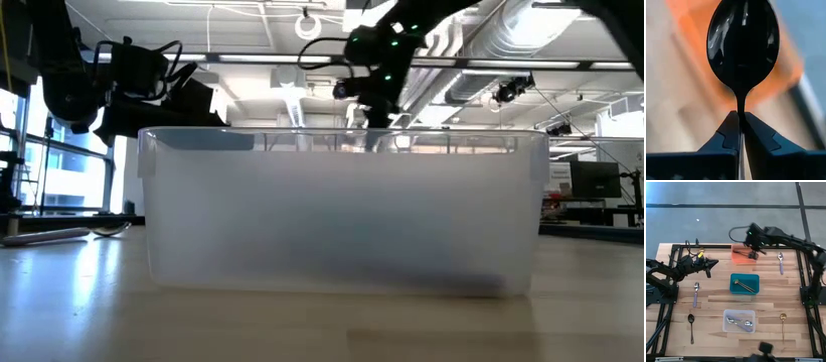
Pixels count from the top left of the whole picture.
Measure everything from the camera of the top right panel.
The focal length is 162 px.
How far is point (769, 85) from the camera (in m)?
0.24
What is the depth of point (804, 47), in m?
1.19
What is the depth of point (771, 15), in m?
0.09
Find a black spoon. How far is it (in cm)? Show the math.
Pixel: (743, 47)
Opposite edges: (709, 63), (774, 63)
Apparent size = 774 − 709 = 65 px
Actual size ≈ 3.9 cm
Distance = focal length × actual size ÷ apparent size = 162 × 3.9 ÷ 65 = 9.7 cm
